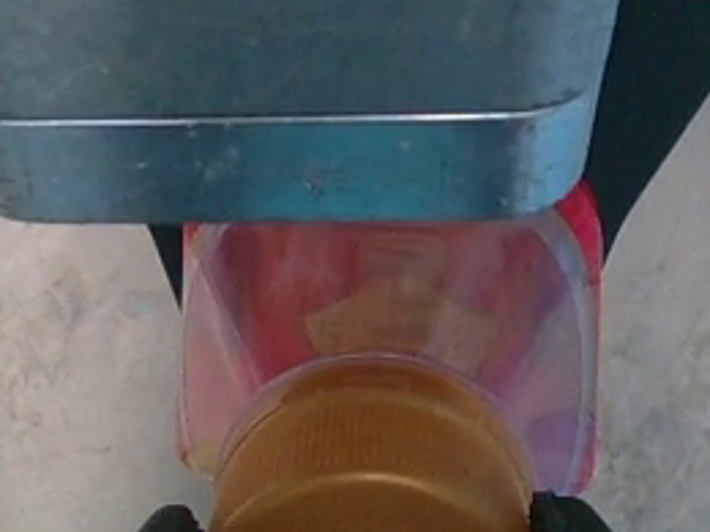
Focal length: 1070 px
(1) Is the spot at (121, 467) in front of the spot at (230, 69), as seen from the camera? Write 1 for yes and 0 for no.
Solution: 0
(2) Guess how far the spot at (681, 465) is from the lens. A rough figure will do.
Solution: 484 mm
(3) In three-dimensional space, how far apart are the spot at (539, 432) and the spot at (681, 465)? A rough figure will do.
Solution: 382 mm
